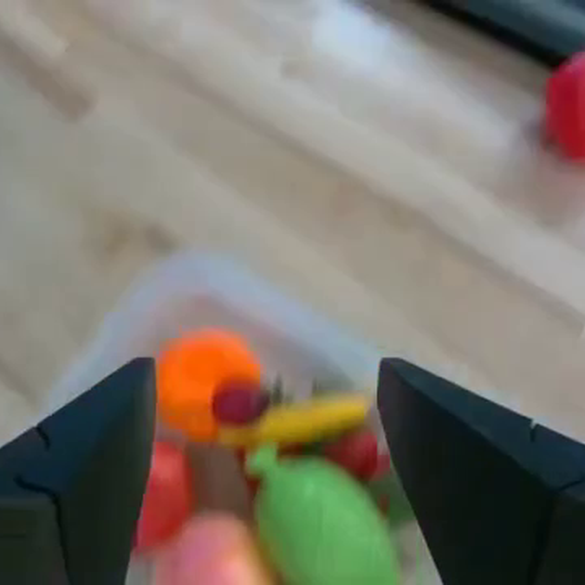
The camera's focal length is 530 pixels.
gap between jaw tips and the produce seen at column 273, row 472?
11.9 cm
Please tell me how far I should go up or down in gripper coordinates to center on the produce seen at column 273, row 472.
down: 8.9 cm
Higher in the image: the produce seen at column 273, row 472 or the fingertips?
the fingertips
